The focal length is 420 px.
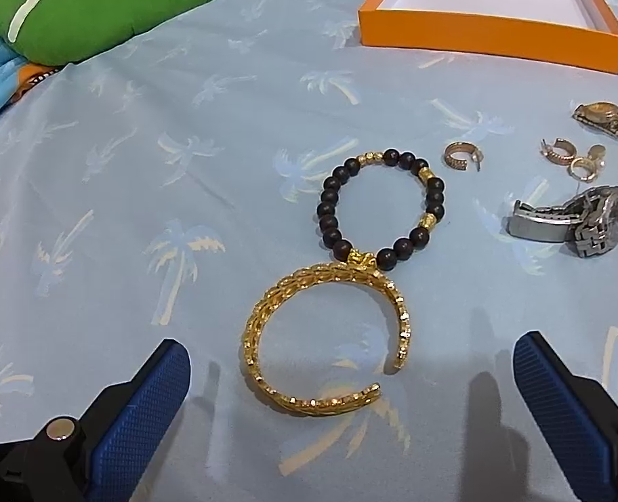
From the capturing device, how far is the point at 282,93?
0.266 metres

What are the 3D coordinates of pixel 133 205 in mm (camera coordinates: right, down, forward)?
(-99, -24, 218)

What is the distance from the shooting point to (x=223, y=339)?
0.154 meters

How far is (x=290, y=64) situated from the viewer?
0.297 m

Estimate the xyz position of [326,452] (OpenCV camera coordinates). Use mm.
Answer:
(4, 63, 120)

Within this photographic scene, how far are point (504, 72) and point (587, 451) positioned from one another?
252 mm

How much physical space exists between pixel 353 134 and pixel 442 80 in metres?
0.081

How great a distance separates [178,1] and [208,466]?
54.8 centimetres

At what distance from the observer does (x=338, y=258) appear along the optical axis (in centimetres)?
16.6

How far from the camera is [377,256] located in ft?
0.521

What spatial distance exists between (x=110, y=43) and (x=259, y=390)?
1.659ft

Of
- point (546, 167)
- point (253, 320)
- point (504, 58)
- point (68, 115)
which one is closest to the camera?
point (253, 320)

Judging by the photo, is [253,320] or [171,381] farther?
[253,320]

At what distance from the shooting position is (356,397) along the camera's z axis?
12.6cm

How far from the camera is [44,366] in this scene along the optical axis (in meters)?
0.158

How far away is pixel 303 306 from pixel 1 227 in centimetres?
23.4

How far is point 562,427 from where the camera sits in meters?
0.077

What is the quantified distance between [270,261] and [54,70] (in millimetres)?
505

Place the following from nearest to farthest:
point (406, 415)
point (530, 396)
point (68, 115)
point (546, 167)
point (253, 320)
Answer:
point (530, 396) < point (406, 415) < point (253, 320) < point (546, 167) < point (68, 115)

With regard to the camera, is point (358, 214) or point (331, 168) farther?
point (331, 168)

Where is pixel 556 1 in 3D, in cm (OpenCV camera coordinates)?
(25.3, -25.8, 31.8)

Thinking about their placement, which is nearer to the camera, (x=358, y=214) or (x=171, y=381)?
(x=171, y=381)

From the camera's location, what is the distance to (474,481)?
10.3 centimetres
